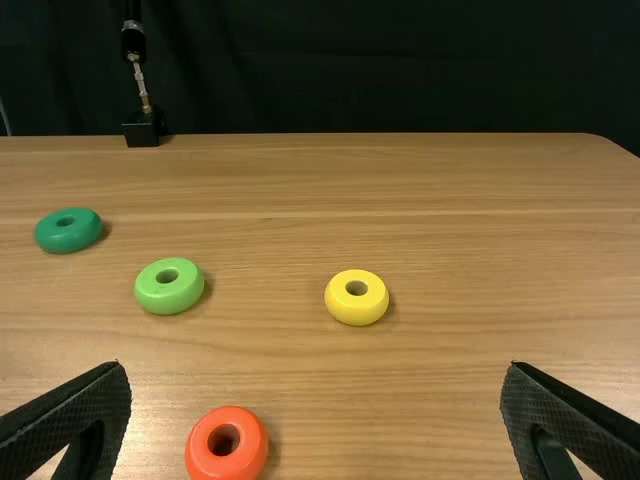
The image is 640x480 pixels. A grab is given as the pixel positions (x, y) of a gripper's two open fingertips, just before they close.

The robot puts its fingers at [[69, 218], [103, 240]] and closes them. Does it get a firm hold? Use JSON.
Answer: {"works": true}

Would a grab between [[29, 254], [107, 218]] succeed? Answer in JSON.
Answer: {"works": true}

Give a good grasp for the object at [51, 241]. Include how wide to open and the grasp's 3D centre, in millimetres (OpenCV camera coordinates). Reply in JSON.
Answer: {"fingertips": [[26, 250], [113, 221]], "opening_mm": 79, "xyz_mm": [-238, -6, 379]}

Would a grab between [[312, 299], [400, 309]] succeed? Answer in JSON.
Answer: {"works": true}

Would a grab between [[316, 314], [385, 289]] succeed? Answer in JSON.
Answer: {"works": true}

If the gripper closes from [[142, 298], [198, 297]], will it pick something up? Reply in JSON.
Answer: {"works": false, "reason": "too_narrow"}

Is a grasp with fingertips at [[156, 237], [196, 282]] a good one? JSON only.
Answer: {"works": false, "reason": "finger_hits_object"}

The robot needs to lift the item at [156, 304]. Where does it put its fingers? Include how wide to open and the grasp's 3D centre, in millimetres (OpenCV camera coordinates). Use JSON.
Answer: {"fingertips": [[123, 306], [215, 278]], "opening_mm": 74, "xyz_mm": [-115, 41, 315]}

